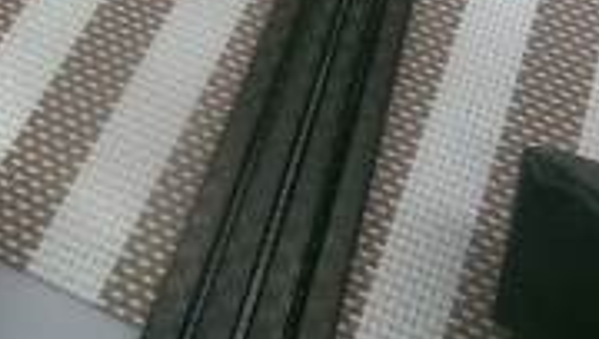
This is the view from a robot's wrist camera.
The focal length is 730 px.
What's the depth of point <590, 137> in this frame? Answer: The estimated depth of point <590, 137> from the camera is 12.5 cm.
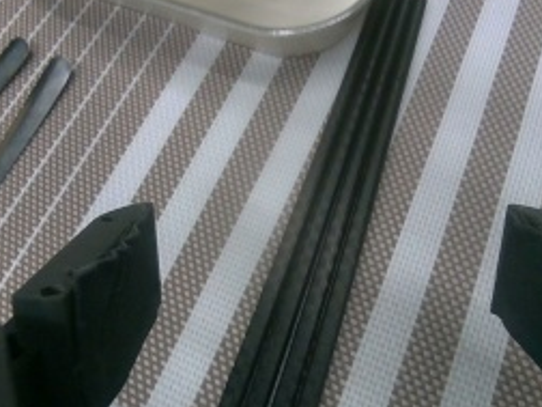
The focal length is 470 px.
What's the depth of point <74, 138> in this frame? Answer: The estimated depth of point <74, 138> from the camera is 15.9 cm.
